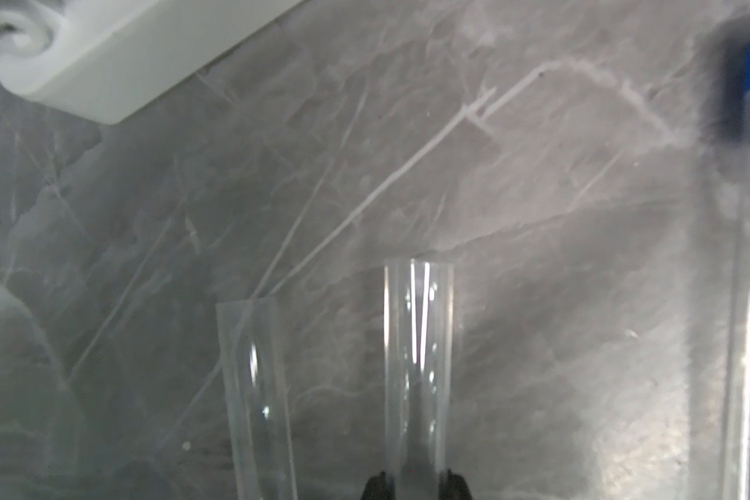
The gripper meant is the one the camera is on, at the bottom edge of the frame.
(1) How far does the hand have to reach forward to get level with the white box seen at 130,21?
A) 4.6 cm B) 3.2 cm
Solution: A)
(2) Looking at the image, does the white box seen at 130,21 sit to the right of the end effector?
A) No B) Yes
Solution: A)
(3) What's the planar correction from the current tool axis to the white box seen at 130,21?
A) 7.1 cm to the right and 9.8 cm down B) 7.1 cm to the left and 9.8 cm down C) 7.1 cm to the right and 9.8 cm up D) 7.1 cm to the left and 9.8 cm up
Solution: D)
